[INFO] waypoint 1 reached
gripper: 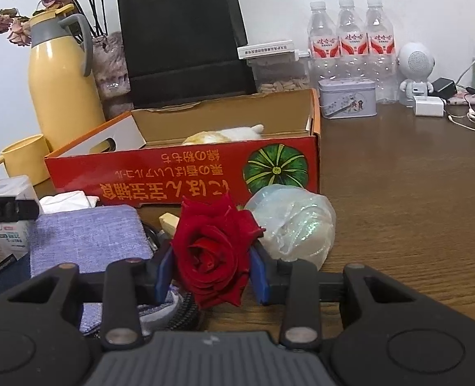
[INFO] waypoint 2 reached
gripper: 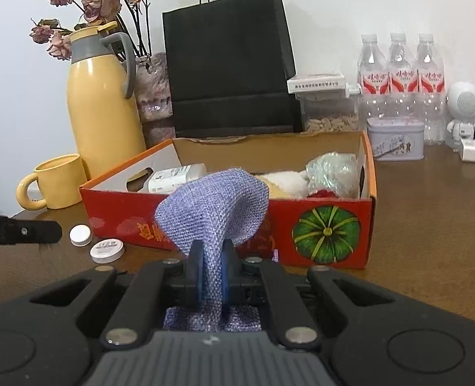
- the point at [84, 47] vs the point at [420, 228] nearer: point at [420, 228]
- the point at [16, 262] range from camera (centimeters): 32
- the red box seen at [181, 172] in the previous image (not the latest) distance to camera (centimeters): 29
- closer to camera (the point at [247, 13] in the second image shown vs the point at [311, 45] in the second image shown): point at [247, 13] in the second image shown
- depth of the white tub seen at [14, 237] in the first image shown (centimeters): 22
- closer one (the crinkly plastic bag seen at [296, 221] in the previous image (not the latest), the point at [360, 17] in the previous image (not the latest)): crinkly plastic bag seen at [296, 221] in the previous image (not the latest)
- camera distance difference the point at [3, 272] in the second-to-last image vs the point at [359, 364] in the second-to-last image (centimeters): 14
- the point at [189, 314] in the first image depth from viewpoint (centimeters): 17
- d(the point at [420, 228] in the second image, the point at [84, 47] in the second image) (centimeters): 59
